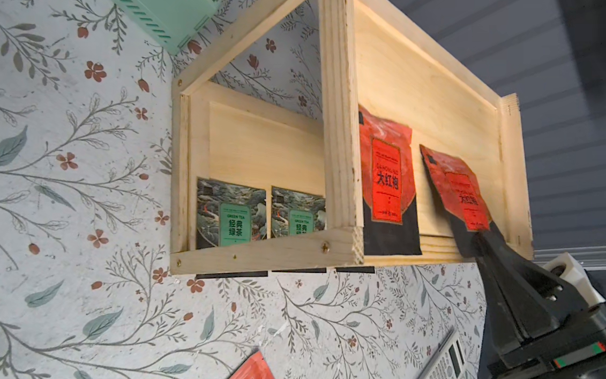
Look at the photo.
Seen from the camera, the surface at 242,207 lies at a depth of 38.1 centimetres.
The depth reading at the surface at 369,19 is 25.6 centimetres.
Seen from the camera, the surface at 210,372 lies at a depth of 35.4 centimetres.
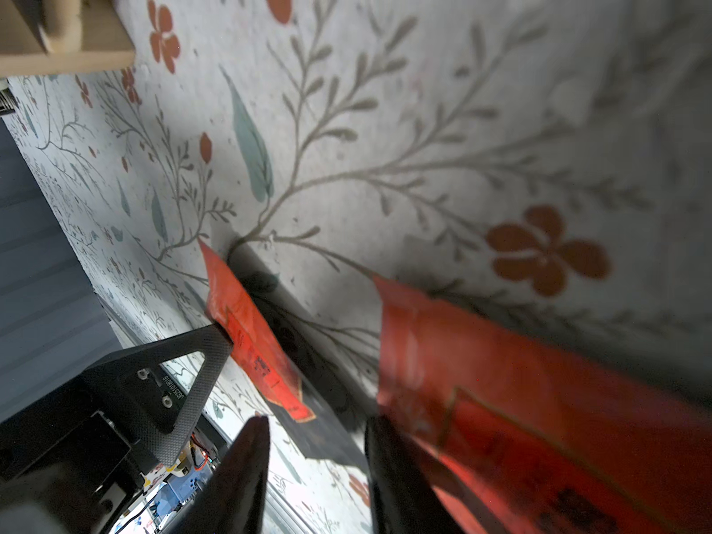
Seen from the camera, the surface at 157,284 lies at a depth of 19.2 centimetres.
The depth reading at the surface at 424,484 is 6.8 centimetres.
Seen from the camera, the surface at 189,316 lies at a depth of 17.8 centimetres.
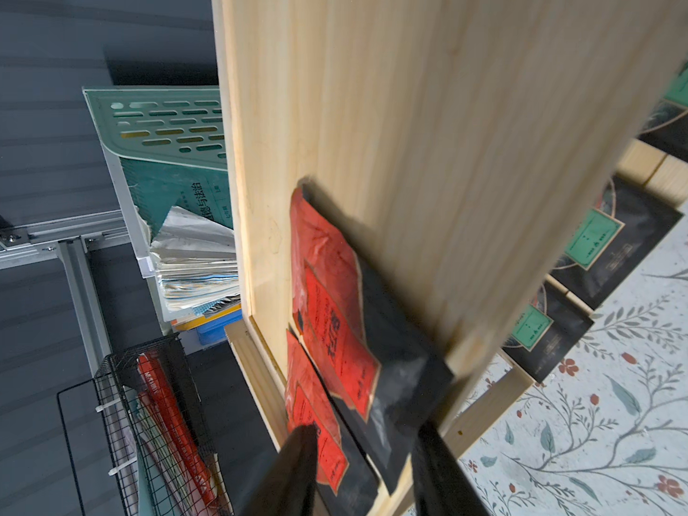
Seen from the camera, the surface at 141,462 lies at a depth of 38.9 centimetres.
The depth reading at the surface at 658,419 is 21.6 centimetres.
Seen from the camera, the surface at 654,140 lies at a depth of 16.6 centimetres.
